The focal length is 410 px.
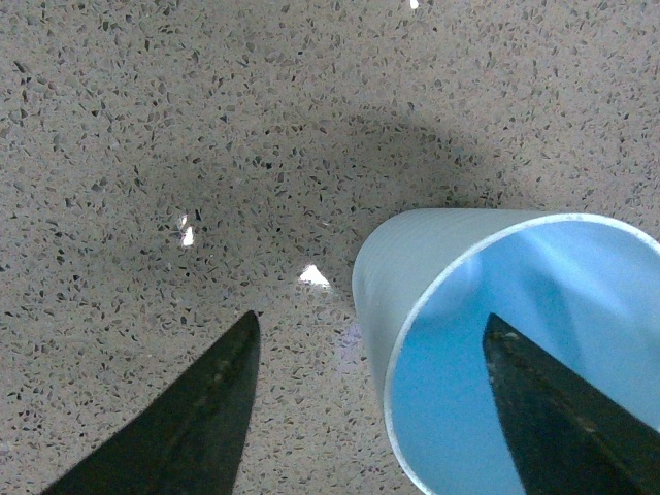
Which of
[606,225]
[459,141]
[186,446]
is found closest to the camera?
[186,446]

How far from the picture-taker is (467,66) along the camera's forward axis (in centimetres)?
15.5

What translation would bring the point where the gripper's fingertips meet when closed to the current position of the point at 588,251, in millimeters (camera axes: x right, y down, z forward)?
(56, -19, 3)

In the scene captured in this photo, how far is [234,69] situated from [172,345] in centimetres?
10.6

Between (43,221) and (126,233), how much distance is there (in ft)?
0.09

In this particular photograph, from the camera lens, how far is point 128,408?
164mm

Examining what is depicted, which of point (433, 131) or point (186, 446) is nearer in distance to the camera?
point (186, 446)

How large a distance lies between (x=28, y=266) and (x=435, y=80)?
0.16m

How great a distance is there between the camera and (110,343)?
15.6 centimetres

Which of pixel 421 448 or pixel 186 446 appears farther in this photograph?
pixel 421 448

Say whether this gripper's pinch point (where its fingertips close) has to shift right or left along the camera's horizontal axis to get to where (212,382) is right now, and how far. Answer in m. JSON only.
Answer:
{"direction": "left", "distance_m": 0.031}

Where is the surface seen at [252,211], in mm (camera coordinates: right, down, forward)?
(-29, -16, 154)

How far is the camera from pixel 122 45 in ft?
0.44

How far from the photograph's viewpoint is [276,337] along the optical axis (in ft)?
0.55

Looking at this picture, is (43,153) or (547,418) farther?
(43,153)

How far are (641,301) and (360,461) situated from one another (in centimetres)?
13.6

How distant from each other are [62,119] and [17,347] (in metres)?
0.09

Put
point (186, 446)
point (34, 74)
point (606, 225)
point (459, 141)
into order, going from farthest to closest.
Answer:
point (459, 141), point (34, 74), point (606, 225), point (186, 446)

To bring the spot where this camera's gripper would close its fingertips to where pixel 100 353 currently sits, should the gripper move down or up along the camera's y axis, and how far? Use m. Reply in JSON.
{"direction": "down", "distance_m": 0.020}

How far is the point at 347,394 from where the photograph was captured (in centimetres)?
17.9

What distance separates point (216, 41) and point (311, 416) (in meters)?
0.15

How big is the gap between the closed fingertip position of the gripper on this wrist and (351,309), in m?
0.07

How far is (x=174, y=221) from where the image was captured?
15.0 centimetres

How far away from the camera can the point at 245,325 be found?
9.2 centimetres

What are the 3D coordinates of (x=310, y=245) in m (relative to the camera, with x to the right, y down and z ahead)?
(-0.007, -0.003, 0.160)

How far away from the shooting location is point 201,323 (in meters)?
0.16

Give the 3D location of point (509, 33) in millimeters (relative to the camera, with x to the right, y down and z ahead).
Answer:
(69, -84, 155)
